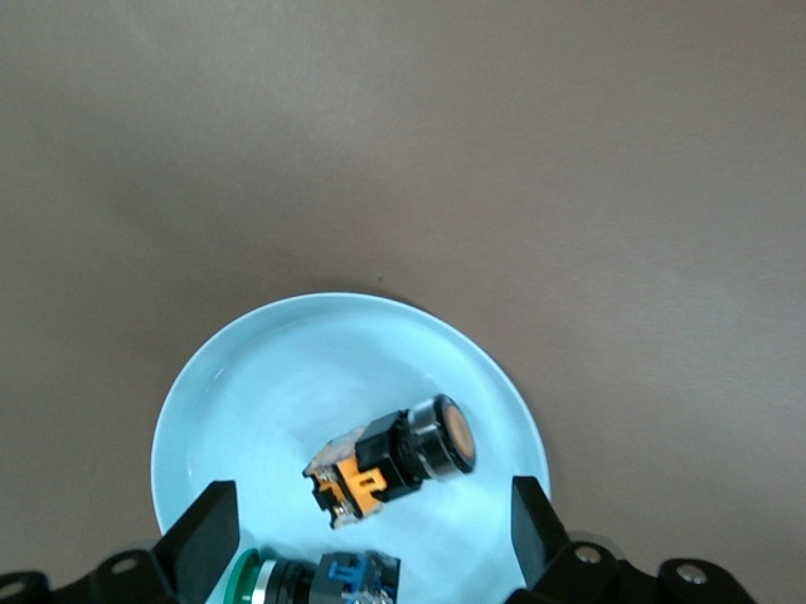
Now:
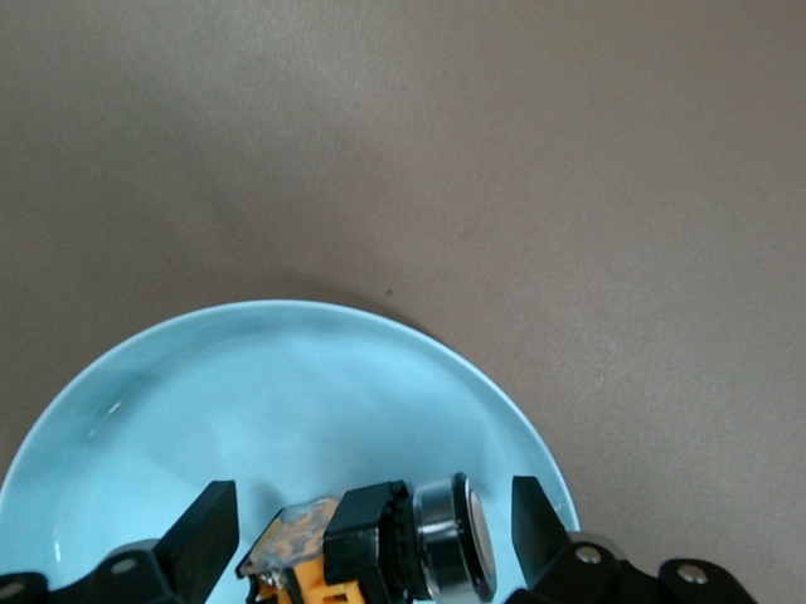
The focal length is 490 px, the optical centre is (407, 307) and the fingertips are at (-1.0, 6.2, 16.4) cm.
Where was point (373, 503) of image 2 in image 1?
[386, 423]
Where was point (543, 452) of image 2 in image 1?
[506, 384]
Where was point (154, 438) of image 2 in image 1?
[245, 395]
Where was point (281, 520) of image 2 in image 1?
[330, 445]
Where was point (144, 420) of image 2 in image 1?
[236, 383]
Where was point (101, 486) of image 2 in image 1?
[214, 429]
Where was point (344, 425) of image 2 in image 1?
[365, 376]
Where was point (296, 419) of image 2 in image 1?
[333, 376]
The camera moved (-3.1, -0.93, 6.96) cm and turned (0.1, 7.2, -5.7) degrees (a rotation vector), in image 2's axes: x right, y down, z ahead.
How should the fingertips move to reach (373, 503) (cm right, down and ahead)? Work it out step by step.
In image 1: (386, 423)
Lens distortion: small
With the camera's turn undone = (386, 423) rotated by (-0.1, -7.2, 5.7) degrees = (312, 420)
Shift in y = 420 − 503 = -83 px
Pixels from centre = 420 − 307 = 113 px
Depth = (focal length × move down − pixels from centre × move ahead) / shift = (490 × (-0.93) − 113 × 6.96) / (-83) = (-455.7 − 786.48) / (-83) = -1242.18 / (-83) = 15.0 cm
Right of the camera = (x − centre x) × depth / focal length = (373 − 407) × 15.0 / 490 = -1.0 cm
Down from the camera = (y − centre y) × depth / focal length = (503 − 307) × 15.0 / 490 = 6.0 cm
From the fingertips = (right, down, depth) − fingertips = (-1.0, 6.0, 15.0) − (-1.0, 6.2, 16.4) = (0.0, -0.2, -1.4) cm
If I closed now, would that point be between the fingertips? yes
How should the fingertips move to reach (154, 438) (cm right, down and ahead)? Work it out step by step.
In image 1: (245, 395)
Lens distortion: small
With the camera's turn undone = (245, 395) rotated by (-0.1, -7.2, 5.7) degrees = (165, 380)
Shift in y = 380 − 438 = -58 px
Pixels from centre = 380 − 307 = 73 px
Depth = (focal length × move down − pixels from centre × move ahead) / shift = (490 × (-0.93) − 73 × 6.96) / (-58) = (-455.7 − 508.08) / (-58) = -963.78 / (-58) = 16.6 cm
Right of the camera = (x − centre x) × depth / focal length = (154 − 407) × 16.6 / 490 = -8.6 cm
Down from the camera = (y − centre y) × depth / focal length = (438 − 307) × 16.6 / 490 = 4.4 cm
From the fingertips = (right, down, depth) − fingertips = (-8.6, 4.4, 16.6) − (-1.0, 6.2, 16.4) = (-7.6, -1.8, 0.2) cm
If I closed now, would that point be between the fingertips? no
